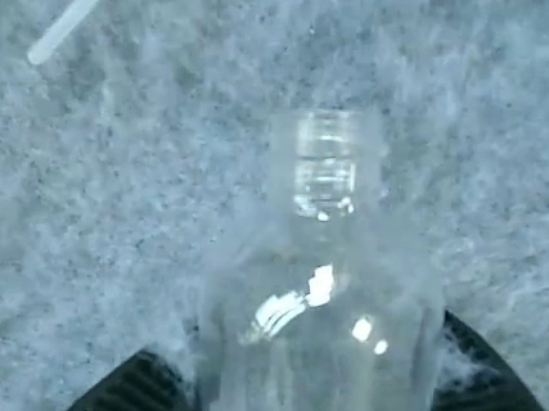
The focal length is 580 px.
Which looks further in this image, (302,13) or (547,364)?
(547,364)

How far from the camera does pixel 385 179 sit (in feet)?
0.373

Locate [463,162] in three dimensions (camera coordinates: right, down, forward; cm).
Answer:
(3.6, -0.8, 11.3)

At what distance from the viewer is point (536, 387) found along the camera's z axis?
0.420ft

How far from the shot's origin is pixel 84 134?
0.114m

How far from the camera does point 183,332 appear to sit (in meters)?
0.126

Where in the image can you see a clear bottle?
[315, 323]

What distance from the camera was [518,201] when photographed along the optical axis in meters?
0.115

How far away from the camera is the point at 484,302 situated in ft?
0.398

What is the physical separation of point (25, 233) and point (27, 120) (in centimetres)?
2.4

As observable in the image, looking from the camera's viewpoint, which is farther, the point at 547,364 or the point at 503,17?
the point at 547,364

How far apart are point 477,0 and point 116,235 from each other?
81 mm

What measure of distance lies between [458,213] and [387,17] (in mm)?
40

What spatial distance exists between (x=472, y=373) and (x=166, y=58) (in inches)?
3.12

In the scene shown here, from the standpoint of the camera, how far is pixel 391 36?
0.349ft

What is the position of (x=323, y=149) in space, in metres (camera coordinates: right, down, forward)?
(0.009, -0.011, 0.112)

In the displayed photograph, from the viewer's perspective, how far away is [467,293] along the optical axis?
0.121m
